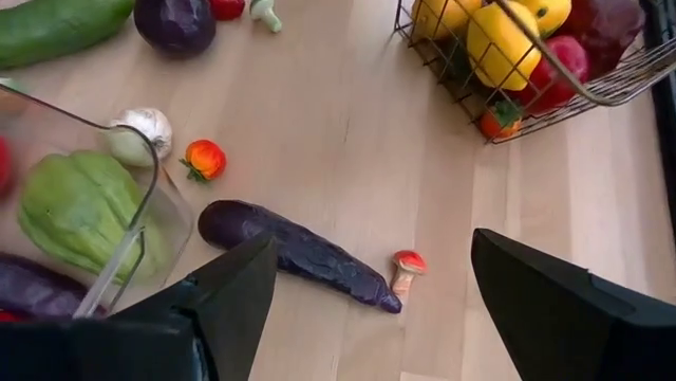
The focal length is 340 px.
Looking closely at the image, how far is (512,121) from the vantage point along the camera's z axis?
0.997ft

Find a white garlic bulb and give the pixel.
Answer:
(133,138)

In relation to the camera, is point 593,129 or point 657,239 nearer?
point 657,239

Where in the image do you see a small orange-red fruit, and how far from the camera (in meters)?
(206,159), 0.269 meters

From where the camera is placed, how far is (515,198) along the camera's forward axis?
0.32 metres

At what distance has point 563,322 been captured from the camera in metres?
0.07

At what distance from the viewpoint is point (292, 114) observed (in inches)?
12.62

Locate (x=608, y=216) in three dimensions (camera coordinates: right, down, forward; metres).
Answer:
(0.254, 0.025, 0.317)

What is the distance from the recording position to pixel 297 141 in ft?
1.02

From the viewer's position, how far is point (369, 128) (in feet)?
1.06

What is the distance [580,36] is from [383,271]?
0.27m

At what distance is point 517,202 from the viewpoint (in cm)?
31.3

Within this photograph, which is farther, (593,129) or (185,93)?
(593,129)

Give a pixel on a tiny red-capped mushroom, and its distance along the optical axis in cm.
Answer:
[404,269], 27.1 cm

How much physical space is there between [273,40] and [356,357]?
29.9 cm

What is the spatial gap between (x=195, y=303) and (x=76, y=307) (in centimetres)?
23.5

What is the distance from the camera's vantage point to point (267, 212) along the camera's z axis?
0.25 m

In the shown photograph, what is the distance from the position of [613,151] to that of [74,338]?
435 millimetres

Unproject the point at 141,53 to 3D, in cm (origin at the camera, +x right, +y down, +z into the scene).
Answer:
(-18.5, -12.9, 32.5)

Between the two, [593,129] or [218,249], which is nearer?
[218,249]
